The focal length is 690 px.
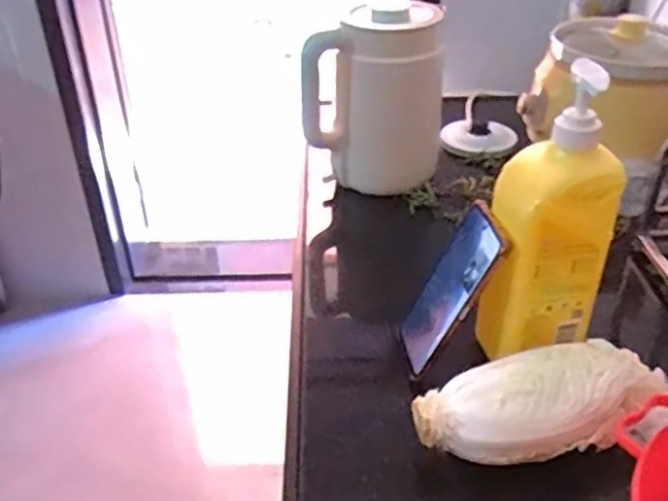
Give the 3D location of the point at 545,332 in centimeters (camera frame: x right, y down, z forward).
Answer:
(18.7, 7.3, 60.6)

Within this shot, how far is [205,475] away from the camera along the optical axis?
1.573 m

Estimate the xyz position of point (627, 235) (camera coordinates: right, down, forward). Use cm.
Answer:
(35.2, -1.8, 82.1)

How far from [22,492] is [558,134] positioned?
1558 mm

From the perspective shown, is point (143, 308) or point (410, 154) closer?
point (410, 154)

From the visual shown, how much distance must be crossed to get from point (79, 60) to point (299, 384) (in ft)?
4.343

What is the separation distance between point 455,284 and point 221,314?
152.1 centimetres

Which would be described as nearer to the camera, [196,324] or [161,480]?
[161,480]

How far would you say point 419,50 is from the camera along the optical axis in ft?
2.771

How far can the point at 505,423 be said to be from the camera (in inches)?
20.43

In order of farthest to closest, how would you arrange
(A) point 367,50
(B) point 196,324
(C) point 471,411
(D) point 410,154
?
(B) point 196,324
(D) point 410,154
(A) point 367,50
(C) point 471,411

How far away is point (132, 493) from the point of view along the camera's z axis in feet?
5.131

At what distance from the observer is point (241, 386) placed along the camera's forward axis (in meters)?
2.159

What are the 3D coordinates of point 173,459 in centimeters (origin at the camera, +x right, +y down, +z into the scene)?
(-38.1, 49.7, 162.6)

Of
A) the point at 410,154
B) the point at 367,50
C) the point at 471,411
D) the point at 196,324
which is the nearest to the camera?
the point at 471,411

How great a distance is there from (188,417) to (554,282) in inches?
52.18

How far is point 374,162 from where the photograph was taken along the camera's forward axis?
2.987 ft

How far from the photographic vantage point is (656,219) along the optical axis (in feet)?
2.616

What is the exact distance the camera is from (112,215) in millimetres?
2111

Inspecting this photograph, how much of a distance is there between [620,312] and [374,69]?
0.432m

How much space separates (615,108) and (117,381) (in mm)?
1434

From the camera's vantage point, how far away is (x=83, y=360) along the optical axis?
188.1 centimetres

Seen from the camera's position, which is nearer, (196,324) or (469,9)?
(469,9)
